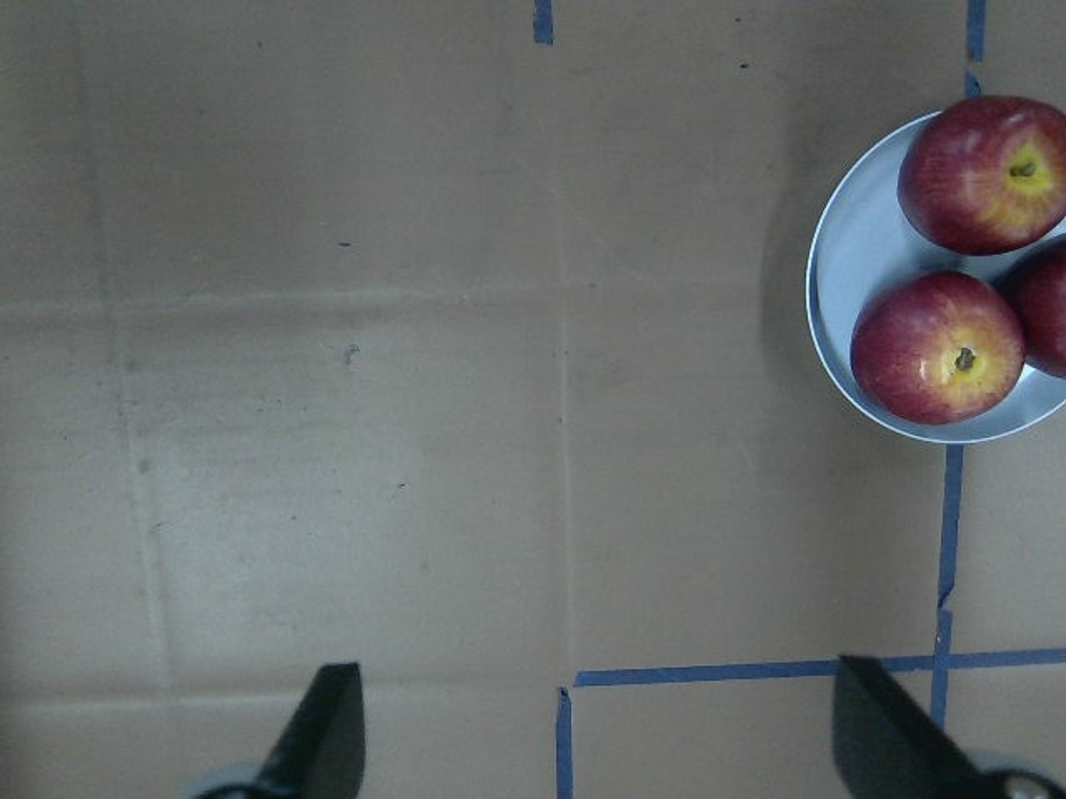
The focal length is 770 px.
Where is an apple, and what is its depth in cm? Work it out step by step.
Location: (983, 173)
Opposite edges: (981, 97), (981, 253)
Span in the image = 253 - 97 = 156 px
True span ≈ 7.5 cm
Depth = focal length · true span / span in the image = 770 · 7.5 / 156 = 37.0 cm
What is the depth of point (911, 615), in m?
0.476
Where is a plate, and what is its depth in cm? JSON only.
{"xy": [868, 248], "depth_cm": 43.2}
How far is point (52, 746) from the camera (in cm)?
47.6
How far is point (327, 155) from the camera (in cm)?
42.2
